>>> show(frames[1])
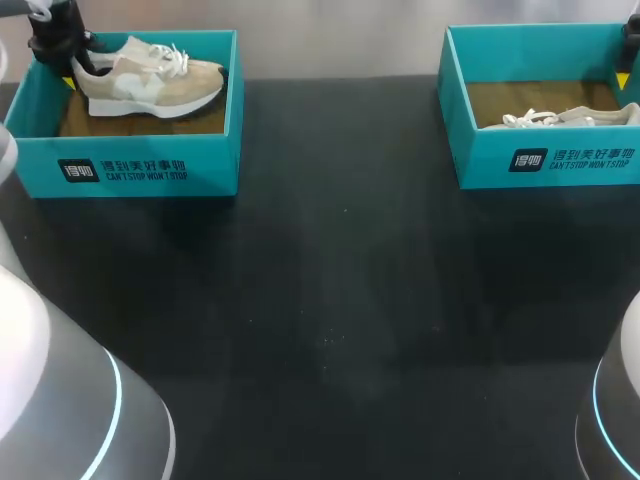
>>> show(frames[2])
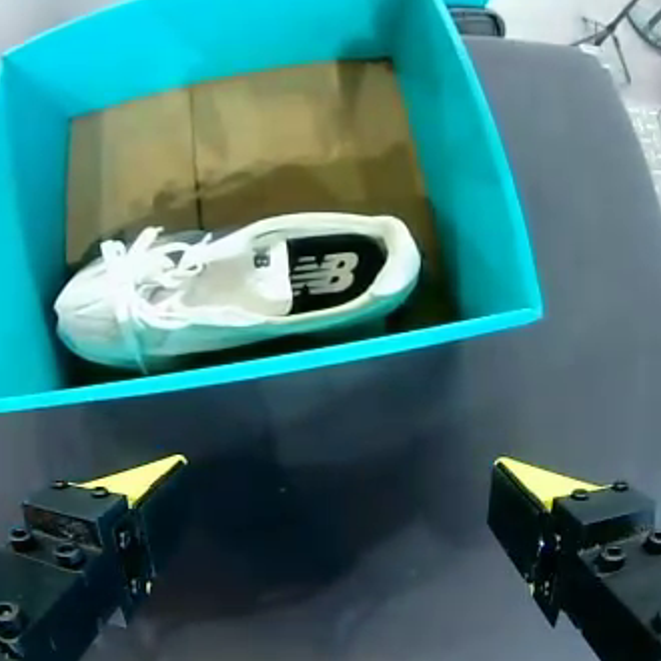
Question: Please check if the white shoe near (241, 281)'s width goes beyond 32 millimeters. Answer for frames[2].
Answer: Yes.

